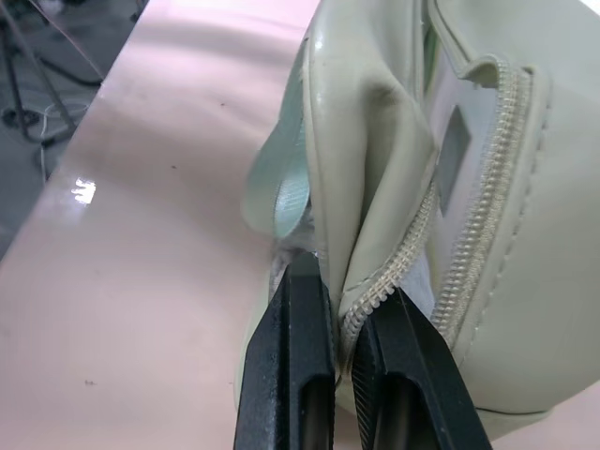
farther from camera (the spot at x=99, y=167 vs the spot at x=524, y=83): The spot at x=99, y=167
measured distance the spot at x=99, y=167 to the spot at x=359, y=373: 244 millimeters
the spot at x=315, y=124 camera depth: 73 millimeters
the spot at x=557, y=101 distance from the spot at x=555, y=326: 44 millimeters
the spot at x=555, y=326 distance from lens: 75 millimeters
